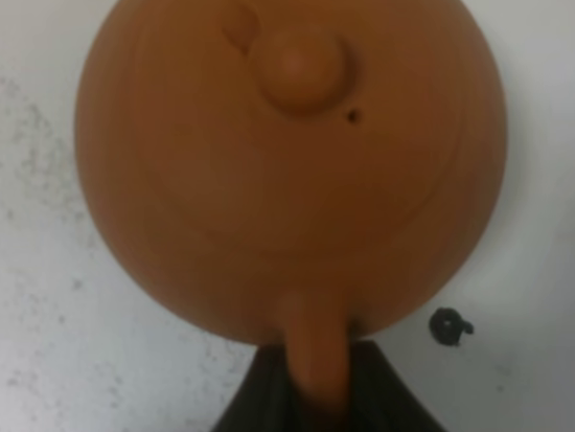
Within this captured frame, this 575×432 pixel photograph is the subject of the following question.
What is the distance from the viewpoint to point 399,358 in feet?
0.53

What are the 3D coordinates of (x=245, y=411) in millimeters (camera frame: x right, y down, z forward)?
(-6, 28, 92)

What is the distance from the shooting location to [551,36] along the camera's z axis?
0.17 metres

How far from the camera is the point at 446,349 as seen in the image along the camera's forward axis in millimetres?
163

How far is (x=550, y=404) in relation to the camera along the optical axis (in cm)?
16.3

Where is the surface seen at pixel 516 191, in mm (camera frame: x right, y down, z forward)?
(60, -6, 168)

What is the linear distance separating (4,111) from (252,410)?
0.366 ft

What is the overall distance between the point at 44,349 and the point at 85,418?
19mm

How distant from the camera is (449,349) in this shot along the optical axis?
0.535 feet

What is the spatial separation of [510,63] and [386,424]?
0.390 feet

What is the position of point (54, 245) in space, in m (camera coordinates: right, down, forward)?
(-0.057, 0.007, 0.159)

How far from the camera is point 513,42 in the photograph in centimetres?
17.3

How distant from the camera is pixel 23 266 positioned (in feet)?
0.52

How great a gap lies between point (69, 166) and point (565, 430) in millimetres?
141

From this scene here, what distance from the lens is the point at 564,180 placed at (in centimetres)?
17.0

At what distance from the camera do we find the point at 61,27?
167mm

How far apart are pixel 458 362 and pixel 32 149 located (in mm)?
120

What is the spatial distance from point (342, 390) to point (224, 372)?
5.9 centimetres
